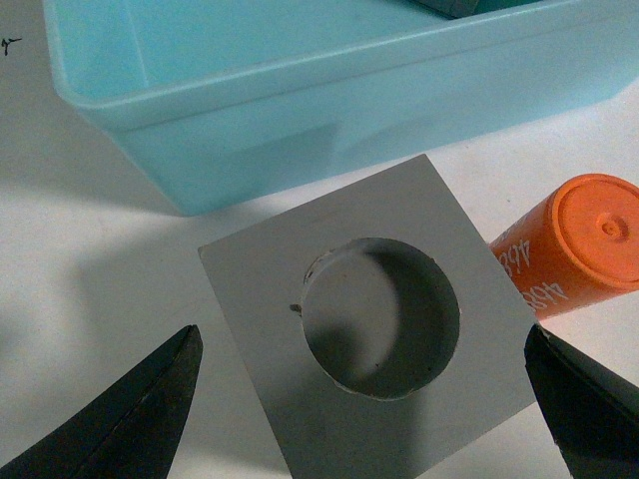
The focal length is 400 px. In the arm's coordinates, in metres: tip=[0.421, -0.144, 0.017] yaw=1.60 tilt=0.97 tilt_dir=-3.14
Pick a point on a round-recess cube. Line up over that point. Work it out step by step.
Round-recess cube: at (439, 234)
Spot straight below the gripper: (340, 350)
Error right in the image ≈ 0.032 m
Error up in the image ≈ 0.037 m
Image right, in the arm's axes = (cos(yaw), sin(yaw)) = (cos(1.60), sin(1.60)) = (-0.029, 1.000)
Image up, in the arm's axes = (-sin(yaw), cos(yaw)) = (-1.000, -0.029)
Move = error right * image right + error up * image up = 0.032 * (-0.029, 1.000) + 0.037 * (-1.000, -0.029) = (-0.038, 0.031) m
New position = tip + move = (0.421, -0.144) + (-0.038, 0.031) = (0.383, -0.113) m
Distance to move = sqrt((-0.038)^2 + 0.031^2) = 0.049 m
Lined up before moving (within 0.02 m)? 0.049 >= 0.02, so no
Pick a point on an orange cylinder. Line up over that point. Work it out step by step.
Orange cylinder: at (575, 244)
Spot straight below the gripper: (340, 350)
Error right in the image ≈ 0.081 m
Error up in the image ≈ 0.036 m
Image right, in the arm's axes = (cos(yaw), sin(yaw)) = (cos(1.60), sin(1.60)) = (-0.029, 1.000)
Image up, in the arm's axes = (-sin(yaw), cos(yaw)) = (-1.000, -0.029)
Move = error right * image right + error up * image up = 0.081 * (-0.029, 1.000) + 0.036 * (-1.000, -0.029) = (-0.038, 0.080) m
New position = tip + move = (0.421, -0.144) + (-0.038, 0.080) = (0.383, -0.064) m
Distance to move = sqrt((-0.038)^2 + 0.080^2) = 0.089 m
Lined up before moving (within 0.02 m)? 0.089 >= 0.02, so no
